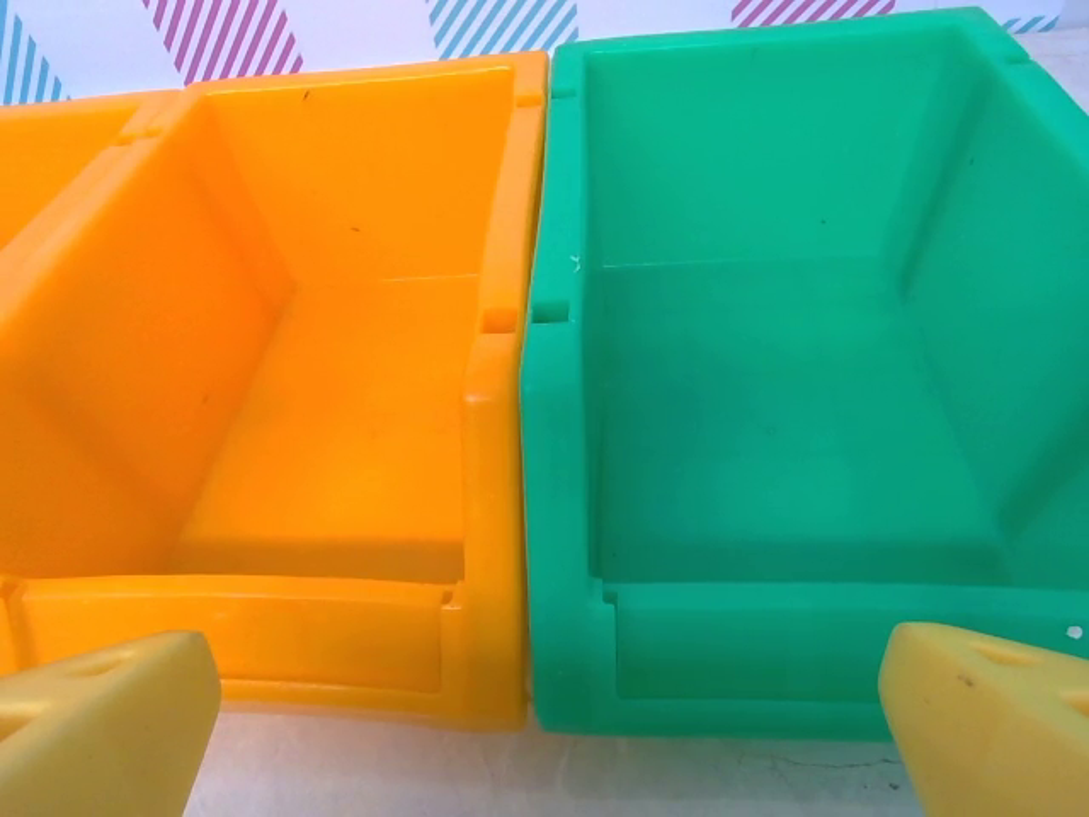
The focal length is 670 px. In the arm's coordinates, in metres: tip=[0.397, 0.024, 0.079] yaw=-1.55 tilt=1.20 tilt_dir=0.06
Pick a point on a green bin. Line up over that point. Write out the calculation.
Green bin: pixel (783, 341)
Going straight down, the gripper lands at: (568, 746)
Gap right in the image ≈ 0.072 m
Gap up in the image ≈ 0.126 m
Image right, in the arm's axes = (cos(yaw), sin(yaw)) = (cos(-1.55), sin(-1.55)) = (0.021, -1.000)
Image up, in the arm's axes = (-sin(yaw), cos(yaw)) = (1.000, 0.021)
Move = gap right × image right + gap up × image up = 0.072 × (0.021, -1.000) + 0.126 × (1.000, 0.021) = (0.128, -0.069) m
New position = tip + move = (0.397, 0.024) + (0.128, -0.069) = (0.525, -0.045) m
Distance to move = √(0.128² + (-0.069)²) = 0.145 m
Lined up before the move (within 0.02 m)? 0.145 ≥ 0.02, so no
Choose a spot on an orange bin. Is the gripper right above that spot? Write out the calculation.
Orange bin: pixel (324, 341)
Going straight down, the gripper lands at: (568, 746)
Gap right in the image ≈ -0.085 m
Gap up in the image ≈ 0.145 m
Image right, in the arm's axes = (cos(yaw), sin(yaw)) = (cos(-1.55), sin(-1.55)) = (0.021, -1.000)
Image up, in the arm's axes = (-sin(yaw), cos(yaw)) = (1.000, 0.021)
Move = gap right × image right + gap up × image up = -0.085 × (0.021, -1.000) + 0.145 × (1.000, 0.021) = (0.143, 0.088) m
New position = tip + move = (0.397, 0.024) + (0.143, 0.088) = (0.540, 0.112) m
Distance to move = √(0.143² + 0.088²) = 0.168 m
Lined up (within 0.02 m)? 0.168 ≥ 0.02, so no
